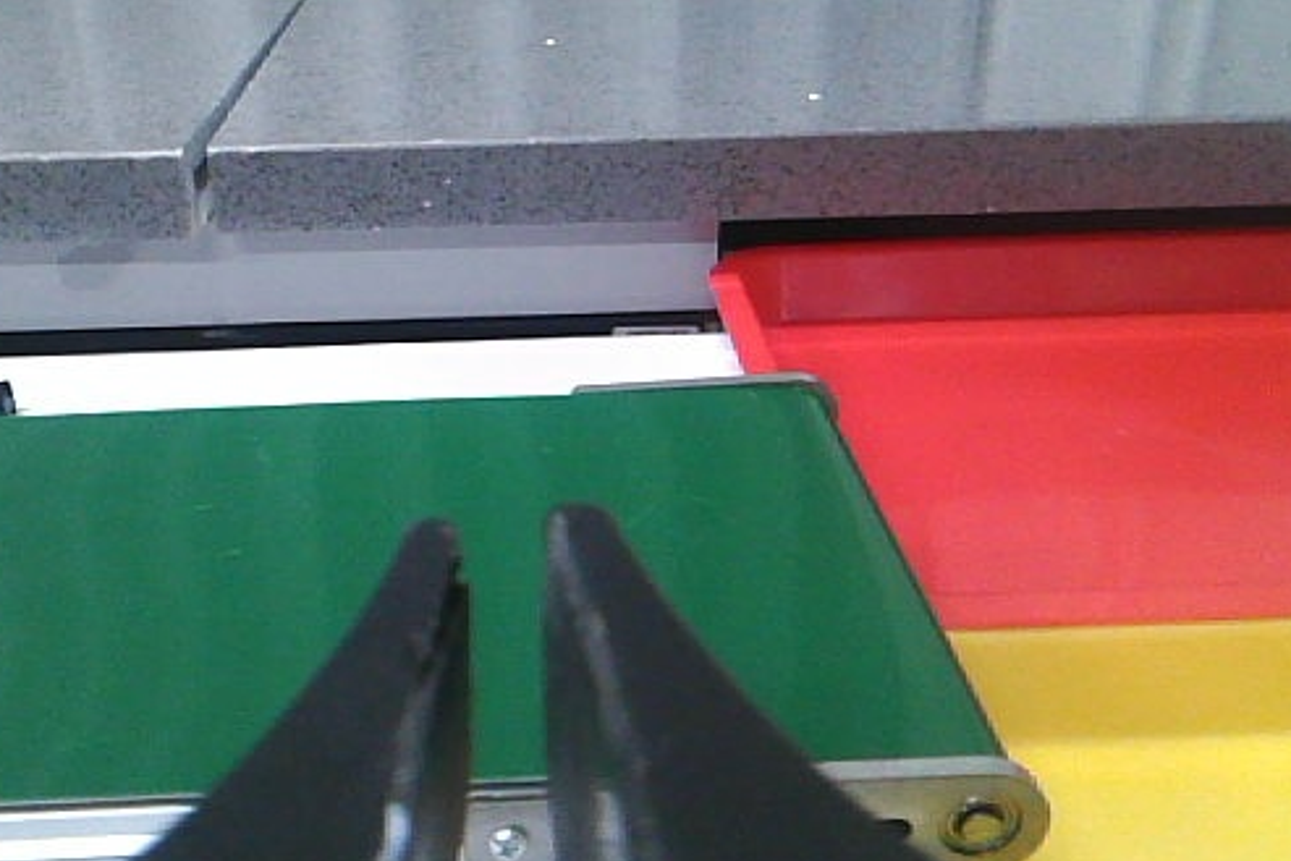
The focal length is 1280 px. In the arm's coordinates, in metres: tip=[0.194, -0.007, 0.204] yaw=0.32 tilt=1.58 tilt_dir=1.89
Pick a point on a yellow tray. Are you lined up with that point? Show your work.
Yellow tray: at (1182, 747)
Spot straight below the gripper: (521, 610)
Gap right in the image ≈ 0.152 m
Gap up in the image ≈ 0.168 m (measured in the arm's xy plane; from this camera angle, the point appears below the landing spot)
Image right, in the arm's axes = (cos(yaw), sin(yaw)) = (cos(0.32), sin(0.32)) = (0.949, 0.315)
Image up, in the arm's axes = (-sin(yaw), cos(yaw)) = (-0.315, 0.949)
Move = gap right × image right + gap up × image up = 0.152 × (0.949, 0.315) + 0.168 × (-0.315, 0.949) = (0.091, 0.207) m
New position = tip + move = (0.194, -0.007) + (0.091, 0.207) = (0.285, 0.200) m
Distance to move = √(0.091² + 0.207²) = 0.226 m
Lined up (within 0.02 m)? 0.226 ≥ 0.02, so no
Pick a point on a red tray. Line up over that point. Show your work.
Red tray: at (1095, 422)
Spot straight below the gripper: (521, 610)
Gap right in the image ≈ 0.199 m
Gap up in the image ≈ 0.325 m
Image right, in the arm's axes = (cos(yaw), sin(yaw)) = (cos(0.32), sin(0.32)) = (0.949, 0.315)
Image up, in the arm's axes = (-sin(yaw), cos(yaw)) = (-0.315, 0.949)
Move = gap right × image right + gap up × image up = 0.199 × (0.949, 0.315) + 0.325 × (-0.315, 0.949) = (0.086, 0.371) m
New position = tip + move = (0.194, -0.007) + (0.086, 0.371) = (0.280, 0.364) m
Distance to move = √(0.086² + 0.371²) = 0.381 m
Lined up already (within 0.02 m)? 0.381 ≥ 0.02, so no
